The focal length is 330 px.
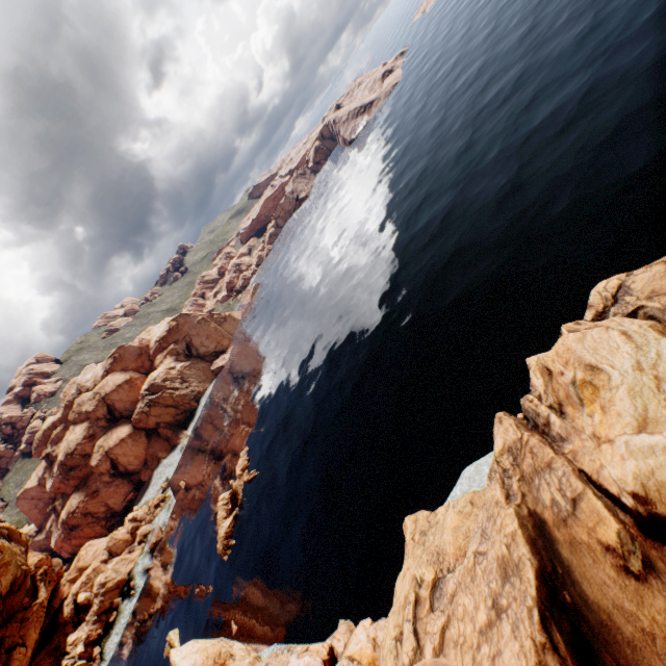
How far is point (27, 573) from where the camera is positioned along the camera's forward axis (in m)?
41.2

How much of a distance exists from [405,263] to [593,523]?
151ft

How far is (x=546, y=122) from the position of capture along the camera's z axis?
43.1m

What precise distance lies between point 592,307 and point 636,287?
2439mm

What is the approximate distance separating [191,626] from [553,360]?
5774 cm

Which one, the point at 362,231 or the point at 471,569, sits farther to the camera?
the point at 362,231

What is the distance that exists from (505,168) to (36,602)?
80.7 m

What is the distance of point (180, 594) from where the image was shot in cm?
5216

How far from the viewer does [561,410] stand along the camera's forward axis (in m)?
12.2

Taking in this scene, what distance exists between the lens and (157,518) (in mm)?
75500

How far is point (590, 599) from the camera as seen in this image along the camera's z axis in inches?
368

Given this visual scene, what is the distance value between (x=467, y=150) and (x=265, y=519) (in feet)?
213

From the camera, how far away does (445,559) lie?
60.4 ft

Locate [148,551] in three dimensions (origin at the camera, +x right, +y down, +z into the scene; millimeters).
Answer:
(-39175, 46237, 70625)

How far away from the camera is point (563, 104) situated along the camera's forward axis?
42.3 metres

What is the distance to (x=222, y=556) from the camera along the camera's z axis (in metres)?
48.3

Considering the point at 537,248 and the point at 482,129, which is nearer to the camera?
the point at 537,248

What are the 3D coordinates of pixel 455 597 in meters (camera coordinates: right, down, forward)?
(5.23, 11.32, 14.23)

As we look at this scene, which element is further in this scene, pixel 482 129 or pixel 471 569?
pixel 482 129

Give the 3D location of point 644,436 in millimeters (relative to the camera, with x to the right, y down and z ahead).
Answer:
(7890, 2621, 8430)

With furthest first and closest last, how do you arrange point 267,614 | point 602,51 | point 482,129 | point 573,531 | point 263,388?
1. point 263,388
2. point 482,129
3. point 602,51
4. point 267,614
5. point 573,531

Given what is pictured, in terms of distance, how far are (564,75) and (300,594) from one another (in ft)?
236

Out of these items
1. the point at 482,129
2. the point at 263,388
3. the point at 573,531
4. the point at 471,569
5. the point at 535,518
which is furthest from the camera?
the point at 263,388
